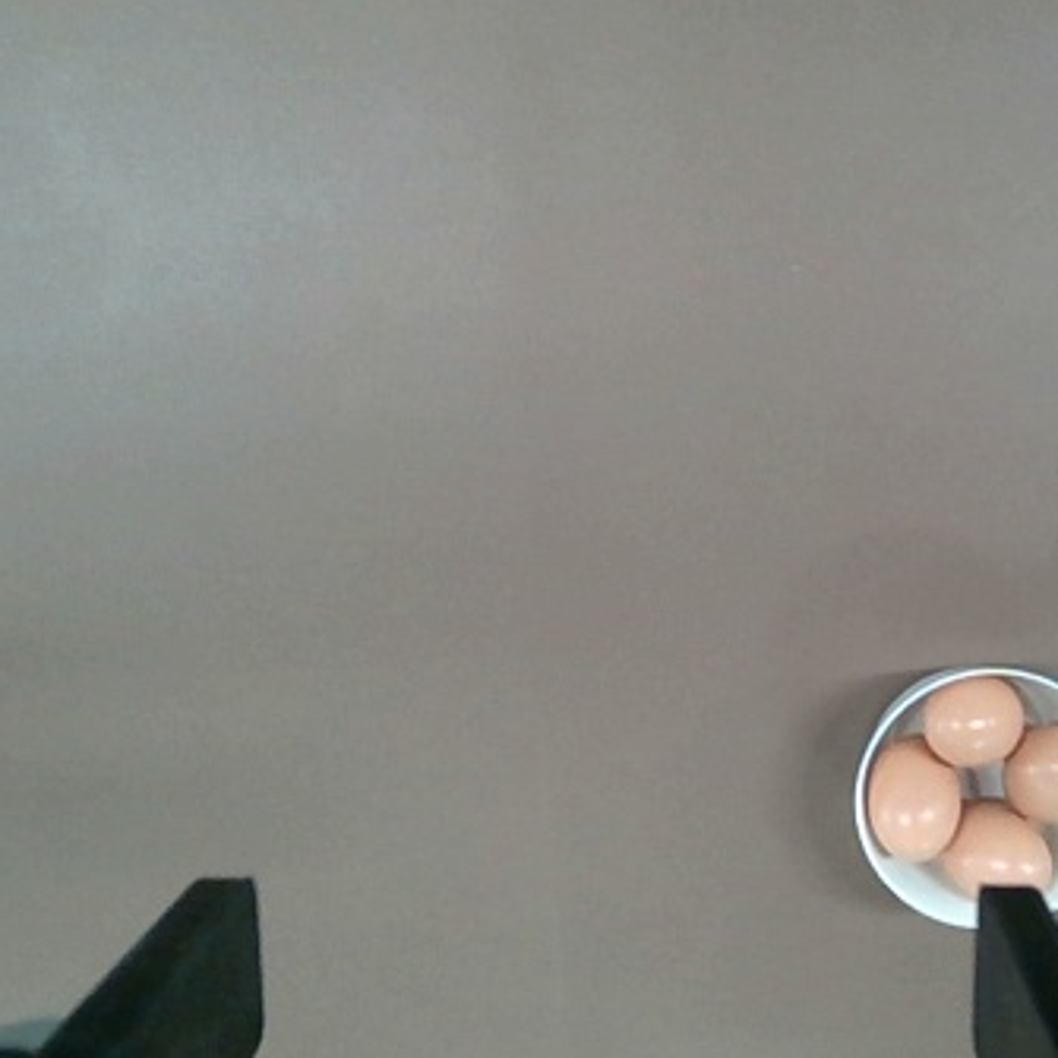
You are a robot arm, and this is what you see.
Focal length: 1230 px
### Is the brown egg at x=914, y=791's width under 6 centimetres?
Yes

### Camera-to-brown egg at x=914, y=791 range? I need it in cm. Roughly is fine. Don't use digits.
Fifty-three centimetres

